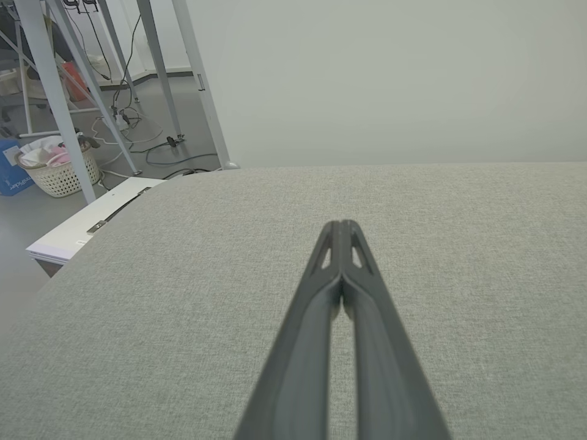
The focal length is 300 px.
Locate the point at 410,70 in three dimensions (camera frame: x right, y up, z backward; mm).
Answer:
(227, 291, -540)

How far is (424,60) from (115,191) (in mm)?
888

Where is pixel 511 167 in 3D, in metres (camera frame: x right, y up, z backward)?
(0.323, 0.078, -0.399)

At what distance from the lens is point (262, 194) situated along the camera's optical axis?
0.413m

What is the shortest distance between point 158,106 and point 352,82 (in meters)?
2.025

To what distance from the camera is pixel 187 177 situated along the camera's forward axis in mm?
526

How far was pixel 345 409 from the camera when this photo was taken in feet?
0.641

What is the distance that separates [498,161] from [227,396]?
2.258 feet

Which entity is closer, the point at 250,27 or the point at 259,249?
the point at 259,249

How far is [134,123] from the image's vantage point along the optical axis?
200.4 centimetres

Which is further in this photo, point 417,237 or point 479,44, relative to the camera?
point 479,44

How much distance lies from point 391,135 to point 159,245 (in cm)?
50.9

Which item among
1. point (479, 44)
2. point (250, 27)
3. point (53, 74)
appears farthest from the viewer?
point (53, 74)

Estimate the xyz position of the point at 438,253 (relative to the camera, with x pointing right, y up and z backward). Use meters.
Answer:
(0.142, -0.032, -0.275)

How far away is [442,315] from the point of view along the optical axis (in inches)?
8.94

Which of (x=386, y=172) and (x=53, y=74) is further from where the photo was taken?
(x=53, y=74)

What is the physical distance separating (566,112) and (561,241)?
1.464 ft

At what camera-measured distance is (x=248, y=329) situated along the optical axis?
0.252 m

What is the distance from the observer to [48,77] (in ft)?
2.886

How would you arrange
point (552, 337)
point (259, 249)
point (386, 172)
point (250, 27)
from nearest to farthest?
point (552, 337) < point (259, 249) < point (386, 172) < point (250, 27)

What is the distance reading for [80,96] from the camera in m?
2.561

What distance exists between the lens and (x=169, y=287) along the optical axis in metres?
0.306

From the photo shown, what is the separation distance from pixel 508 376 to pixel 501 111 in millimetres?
557
